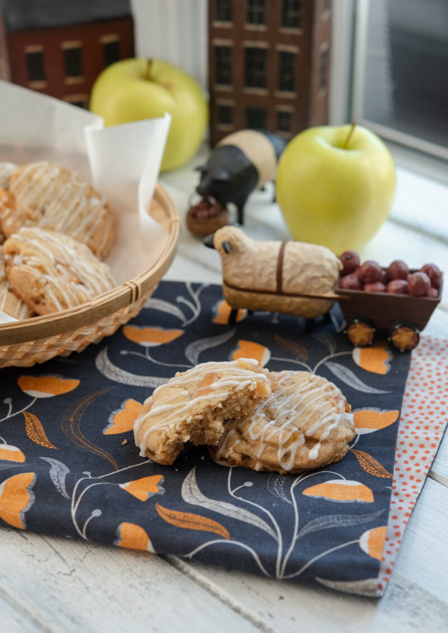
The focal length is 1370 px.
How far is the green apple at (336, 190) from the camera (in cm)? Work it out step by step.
Edge pixels: (338, 126), (338, 256)
Actual size ≈ 7.5 cm
Size in pixels = 256 - 126 = 130 px
Distance = focal length * actual size / size in pixels = 1370 * 7.5 / 130 = 79.0 cm
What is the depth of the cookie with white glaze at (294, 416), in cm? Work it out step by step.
Edge pixels: (223, 434), (355, 434)
Actual size ≈ 6.2 cm
Size in pixels = 355 - 223 = 132 px
Distance = focal length * actual size / size in pixels = 1370 * 6.2 / 132 = 64.3 cm
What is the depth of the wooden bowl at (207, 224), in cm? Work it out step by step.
Edge pixels: (186, 224), (228, 223)
Actual size ≈ 2.6 cm
Size in pixels = sqrt((228 - 186)^2 + (224 - 223)^2) = 42 px
Distance = focal length * actual size / size in pixels = 1370 * 2.6 / 42 = 84.8 cm
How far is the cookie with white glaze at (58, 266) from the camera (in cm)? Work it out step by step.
Edge pixels: (5, 271), (110, 271)
Actual size ≈ 5.3 cm
Size in pixels = 110 - 5 = 105 px
Distance = focal length * actual size / size in pixels = 1370 * 5.3 / 105 = 69.2 cm
